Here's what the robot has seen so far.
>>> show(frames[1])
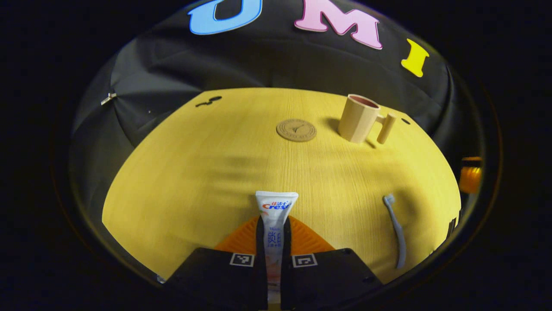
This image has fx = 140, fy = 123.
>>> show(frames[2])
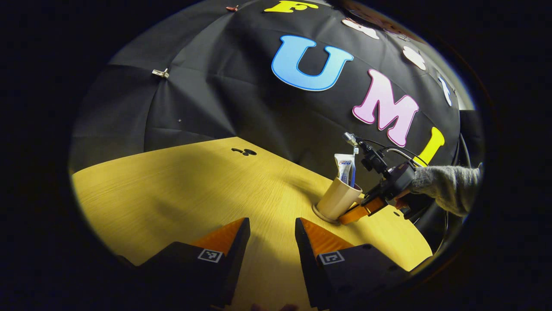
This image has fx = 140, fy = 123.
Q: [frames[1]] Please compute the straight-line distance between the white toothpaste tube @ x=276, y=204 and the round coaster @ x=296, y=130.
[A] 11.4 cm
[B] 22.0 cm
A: [B] 22.0 cm
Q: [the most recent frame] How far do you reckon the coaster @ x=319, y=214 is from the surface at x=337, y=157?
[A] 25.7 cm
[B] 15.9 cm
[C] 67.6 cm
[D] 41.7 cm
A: [B] 15.9 cm
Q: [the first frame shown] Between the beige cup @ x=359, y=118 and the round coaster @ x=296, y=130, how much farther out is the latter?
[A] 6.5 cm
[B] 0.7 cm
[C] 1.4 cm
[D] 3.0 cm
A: [A] 6.5 cm
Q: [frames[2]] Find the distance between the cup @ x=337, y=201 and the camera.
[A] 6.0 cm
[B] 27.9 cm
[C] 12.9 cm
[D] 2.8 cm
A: [B] 27.9 cm
